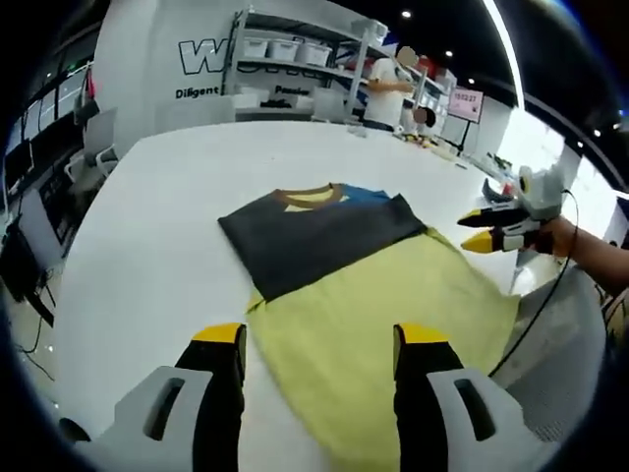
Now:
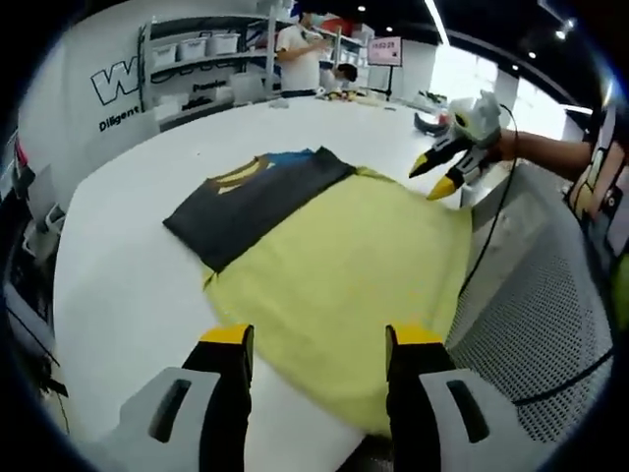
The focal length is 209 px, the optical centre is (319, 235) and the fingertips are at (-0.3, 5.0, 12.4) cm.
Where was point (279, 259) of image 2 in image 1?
[333, 306]
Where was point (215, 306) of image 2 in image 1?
[256, 337]
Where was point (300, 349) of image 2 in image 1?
[331, 409]
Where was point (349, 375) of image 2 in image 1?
[372, 442]
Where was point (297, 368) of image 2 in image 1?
[325, 427]
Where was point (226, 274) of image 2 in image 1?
[275, 306]
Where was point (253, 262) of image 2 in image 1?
[306, 302]
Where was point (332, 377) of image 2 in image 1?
[355, 442]
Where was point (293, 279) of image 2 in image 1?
[341, 333]
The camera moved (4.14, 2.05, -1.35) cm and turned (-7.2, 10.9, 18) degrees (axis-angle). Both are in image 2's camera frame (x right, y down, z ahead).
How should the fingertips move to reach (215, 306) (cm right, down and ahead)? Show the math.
Same point in image 1: (256, 337)
Lens distortion: too large to triangulate
Estimated depth ≈ 18.3 cm
Right of the camera ≈ -10.4 cm
Down from the camera ≈ 7.1 cm
Offset = (right, down, depth) − fingertips = (-10.4, 7.1, 18.3) − (-0.3, 5.0, 12.4) = (-10.1, 2.1, 5.9) cm
Between the fingers? no
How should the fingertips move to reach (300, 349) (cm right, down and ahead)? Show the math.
Same point in image 1: (331, 409)
Lens distortion: too large to triangulate
Estimated depth ≈ 16.2 cm
Right of the camera ≈ -1.6 cm
Down from the camera ≈ 9.9 cm
Offset = (right, down, depth) − fingertips = (-1.6, 9.9, 16.2) − (-0.3, 5.0, 12.4) = (-1.3, 4.9, 3.8) cm
Between the fingers? no
